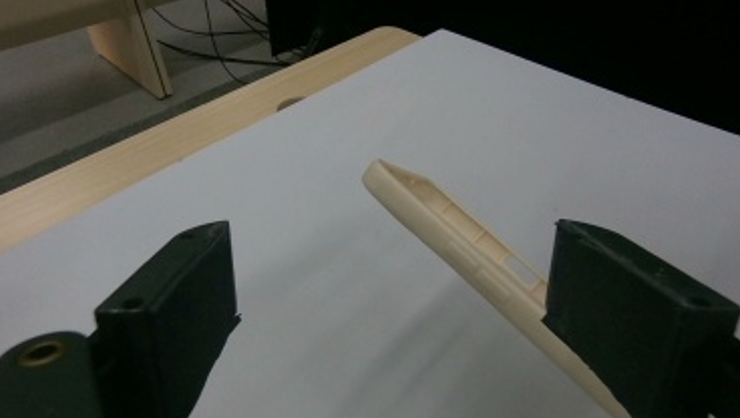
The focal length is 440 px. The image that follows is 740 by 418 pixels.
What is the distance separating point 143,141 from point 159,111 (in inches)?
52.85

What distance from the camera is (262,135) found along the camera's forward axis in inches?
16.40

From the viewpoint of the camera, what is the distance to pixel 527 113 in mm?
454

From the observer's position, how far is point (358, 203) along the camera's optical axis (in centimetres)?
35.4

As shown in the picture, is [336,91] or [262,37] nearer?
[336,91]

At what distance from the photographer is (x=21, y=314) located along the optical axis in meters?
0.269

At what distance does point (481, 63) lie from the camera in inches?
20.82

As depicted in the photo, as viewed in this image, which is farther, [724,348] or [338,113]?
[338,113]

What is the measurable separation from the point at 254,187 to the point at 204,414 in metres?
0.185

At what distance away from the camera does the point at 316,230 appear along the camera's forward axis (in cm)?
33.3

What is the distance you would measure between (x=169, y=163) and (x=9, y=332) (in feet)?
0.649

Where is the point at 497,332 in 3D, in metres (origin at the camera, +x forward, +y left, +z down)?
(0.277, -0.081, 0.078)

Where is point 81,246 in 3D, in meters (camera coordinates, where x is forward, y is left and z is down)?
(0.311, 0.211, 0.027)

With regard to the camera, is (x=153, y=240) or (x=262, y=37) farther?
(x=262, y=37)

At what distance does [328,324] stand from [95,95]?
1.843 m

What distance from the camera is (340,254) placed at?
317 millimetres

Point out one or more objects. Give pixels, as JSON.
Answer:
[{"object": "case", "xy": [435, 210]}]

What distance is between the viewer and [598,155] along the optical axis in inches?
16.09
